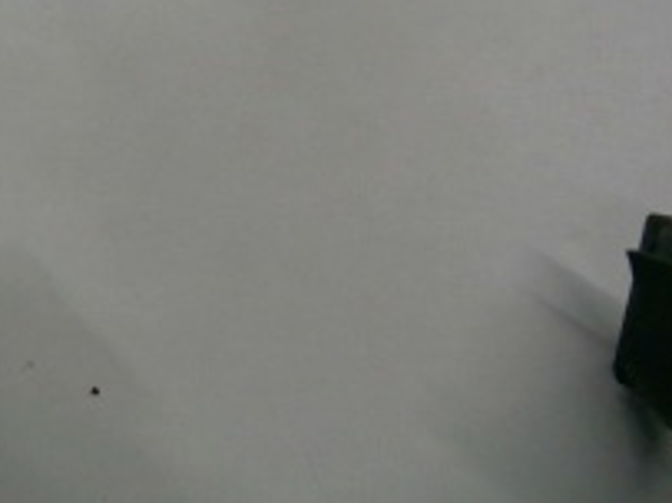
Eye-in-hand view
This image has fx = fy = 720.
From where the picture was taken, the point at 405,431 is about 3.8in away.
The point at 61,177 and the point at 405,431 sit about 2.3in from each other.
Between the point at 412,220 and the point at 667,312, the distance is 1.4in.
